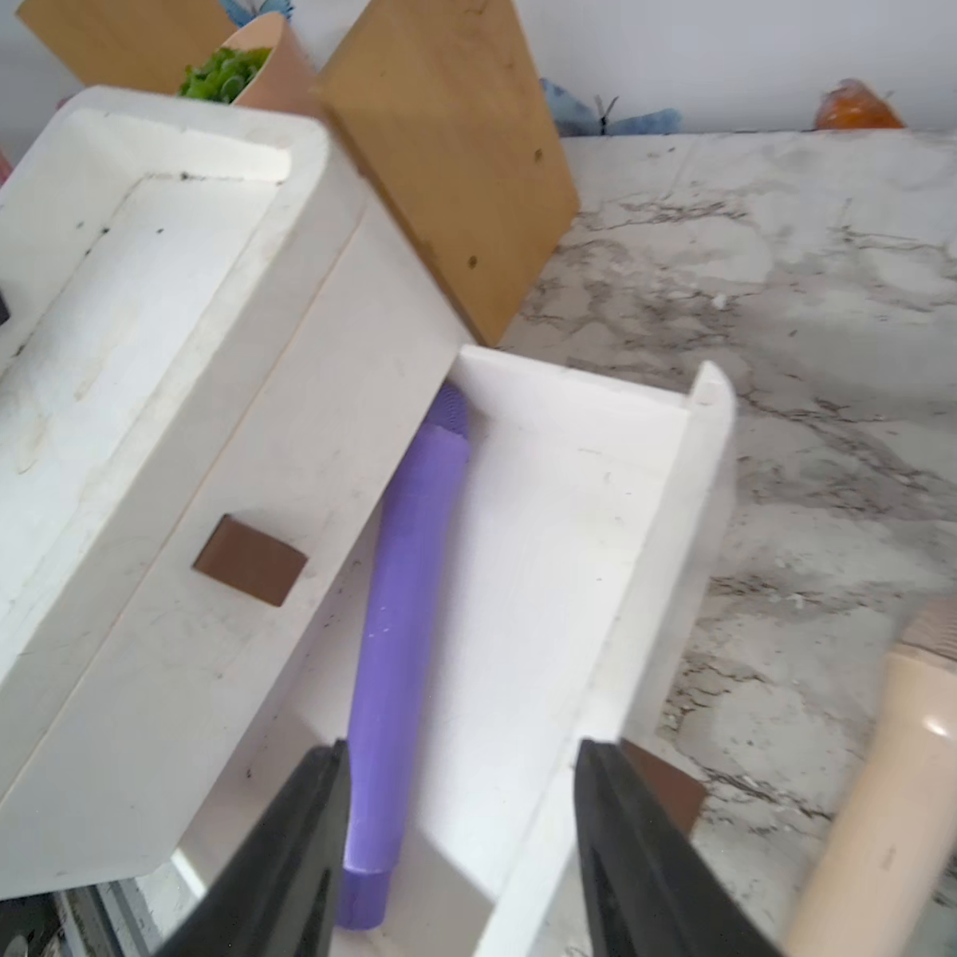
sideways offset the drawer @ 599,483 vs gripper
I need it in inches. Answer in a sentence.
The sideways correction needed to align the end effector with the drawer @ 599,483 is 2.9 inches right.
From the tips of the fingers, how far is it to the purple microphone @ 429,476, in inches? Answer in a sentence.
The Euclidean distance from the gripper fingertips to the purple microphone @ 429,476 is 7.1 inches.
how far forward along the tool axis is the drawer @ 599,483 relative to the finger tips
I need it in inches. Answer in a sentence.
The approach-axis offset between the TCP and the drawer @ 599,483 is 7.0 inches.
